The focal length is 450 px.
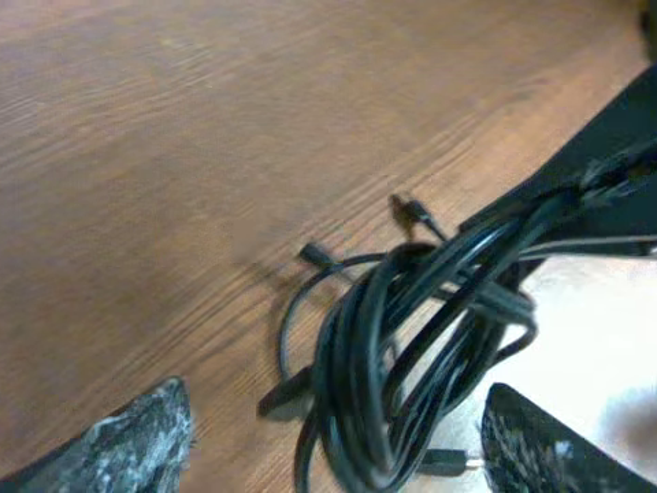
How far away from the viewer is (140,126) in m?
0.32

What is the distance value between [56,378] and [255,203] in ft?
0.52

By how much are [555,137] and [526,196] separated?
0.37m

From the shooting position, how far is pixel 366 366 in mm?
116

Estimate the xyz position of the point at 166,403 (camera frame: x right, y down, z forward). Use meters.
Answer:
(-0.030, 0.029, 0.082)

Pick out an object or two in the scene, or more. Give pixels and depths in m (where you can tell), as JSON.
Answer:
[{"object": "silver-tipped plug", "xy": [449, 460], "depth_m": 0.267}, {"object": "strands", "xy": [412, 344]}]

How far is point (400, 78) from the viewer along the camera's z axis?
0.42 metres

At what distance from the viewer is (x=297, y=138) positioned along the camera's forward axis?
35.4 centimetres

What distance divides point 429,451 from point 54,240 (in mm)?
259

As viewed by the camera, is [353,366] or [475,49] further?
[475,49]

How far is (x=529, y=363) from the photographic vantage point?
322 mm

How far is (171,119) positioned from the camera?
328 millimetres

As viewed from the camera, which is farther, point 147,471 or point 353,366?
point 353,366

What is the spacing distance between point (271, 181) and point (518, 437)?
0.903 ft

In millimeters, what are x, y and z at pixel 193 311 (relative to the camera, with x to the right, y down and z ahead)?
(-81, 39, 272)

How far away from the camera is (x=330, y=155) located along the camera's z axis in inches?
14.02

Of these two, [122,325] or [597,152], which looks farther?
[122,325]

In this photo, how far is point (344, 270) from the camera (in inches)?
12.32
